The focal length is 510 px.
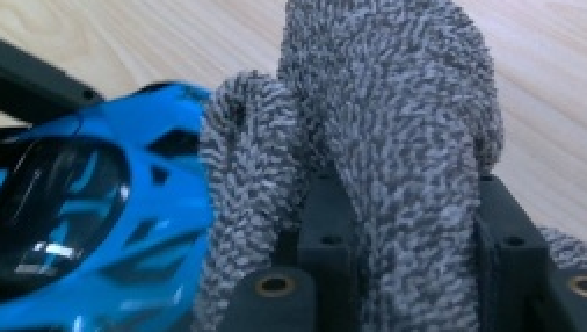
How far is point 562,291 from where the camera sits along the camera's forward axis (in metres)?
0.07

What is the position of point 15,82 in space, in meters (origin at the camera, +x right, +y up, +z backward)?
(-0.074, 0.022, -0.146)

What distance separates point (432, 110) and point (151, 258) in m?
0.07

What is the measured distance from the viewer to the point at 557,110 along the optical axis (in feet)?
0.66

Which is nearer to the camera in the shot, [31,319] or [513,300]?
[513,300]

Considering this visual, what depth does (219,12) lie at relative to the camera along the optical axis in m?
0.28

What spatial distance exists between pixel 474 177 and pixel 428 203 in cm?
1.2

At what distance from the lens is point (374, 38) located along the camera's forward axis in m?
0.10

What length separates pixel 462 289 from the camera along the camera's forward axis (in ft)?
0.24

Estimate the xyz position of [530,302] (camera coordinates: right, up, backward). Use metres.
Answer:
(0.034, -0.020, -0.069)

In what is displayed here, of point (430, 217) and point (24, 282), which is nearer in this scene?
point (430, 217)

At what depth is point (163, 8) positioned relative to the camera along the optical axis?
0.30 metres

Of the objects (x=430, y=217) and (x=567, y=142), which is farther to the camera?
(x=567, y=142)

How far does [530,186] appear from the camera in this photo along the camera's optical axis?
18.7 cm

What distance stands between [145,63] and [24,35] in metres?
0.09

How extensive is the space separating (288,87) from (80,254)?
0.193ft

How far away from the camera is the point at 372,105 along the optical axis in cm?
8.9
